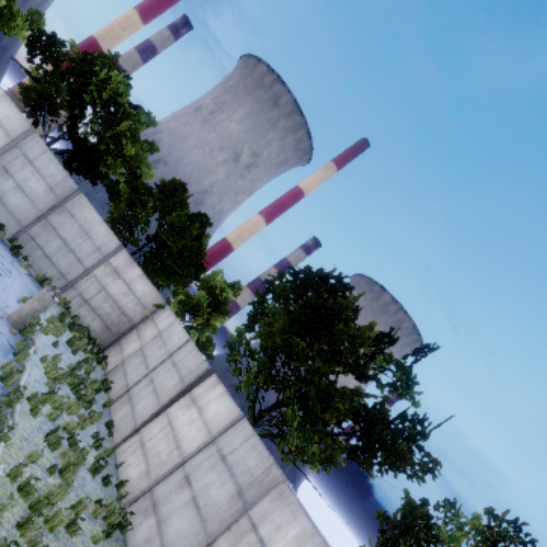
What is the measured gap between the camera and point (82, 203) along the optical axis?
2014 centimetres

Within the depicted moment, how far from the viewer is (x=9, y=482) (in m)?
7.57

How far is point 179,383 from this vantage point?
48.2 ft

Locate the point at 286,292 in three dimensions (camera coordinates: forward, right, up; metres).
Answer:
(15.48, 0.33, -0.68)

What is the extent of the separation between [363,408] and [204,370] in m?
4.70

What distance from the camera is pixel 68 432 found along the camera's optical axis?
1121 cm

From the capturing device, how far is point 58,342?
15.2 metres

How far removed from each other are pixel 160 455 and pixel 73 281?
1114 centimetres

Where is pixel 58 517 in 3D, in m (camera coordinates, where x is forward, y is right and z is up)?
(7.73, -3.73, -4.24)

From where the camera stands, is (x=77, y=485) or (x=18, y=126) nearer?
(x=77, y=485)

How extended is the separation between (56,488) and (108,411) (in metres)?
7.79

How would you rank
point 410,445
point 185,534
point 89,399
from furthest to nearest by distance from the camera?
point 410,445, point 89,399, point 185,534

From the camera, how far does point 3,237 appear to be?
61.5ft

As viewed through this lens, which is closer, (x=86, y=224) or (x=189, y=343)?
(x=189, y=343)

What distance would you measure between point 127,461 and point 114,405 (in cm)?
379

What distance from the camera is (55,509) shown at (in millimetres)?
7850

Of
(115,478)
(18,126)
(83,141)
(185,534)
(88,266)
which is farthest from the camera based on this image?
(83,141)

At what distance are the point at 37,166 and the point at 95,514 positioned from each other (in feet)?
49.1

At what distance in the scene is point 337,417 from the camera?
49.5ft

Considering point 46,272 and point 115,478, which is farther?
point 46,272

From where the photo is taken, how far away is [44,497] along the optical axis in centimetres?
757

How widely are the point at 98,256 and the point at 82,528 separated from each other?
13.9 m

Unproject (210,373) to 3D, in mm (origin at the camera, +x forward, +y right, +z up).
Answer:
(14231, -1941, -3081)
